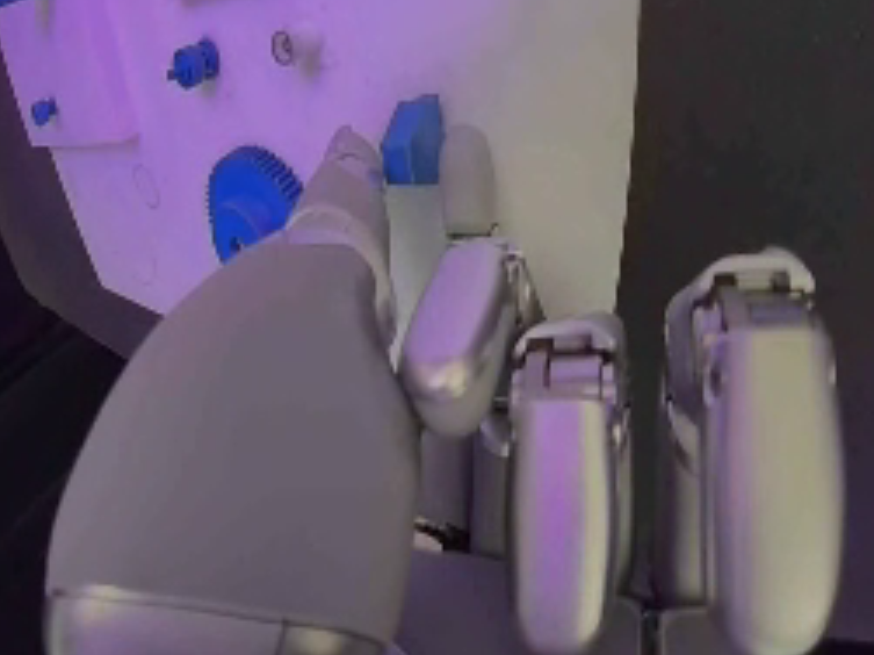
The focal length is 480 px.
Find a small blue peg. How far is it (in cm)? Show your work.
Position in the image: (412, 141)
Endpoints: (412, 99), (412, 182)
Span in pixels = 182 - 99 = 83 px
True span ~ 2.4 cm
Distance = focal length * true span / span in pixels = 480 * 2.4 / 83 = 13.9 cm
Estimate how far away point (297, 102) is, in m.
0.173
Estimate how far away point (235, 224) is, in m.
0.194
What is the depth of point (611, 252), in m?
0.144
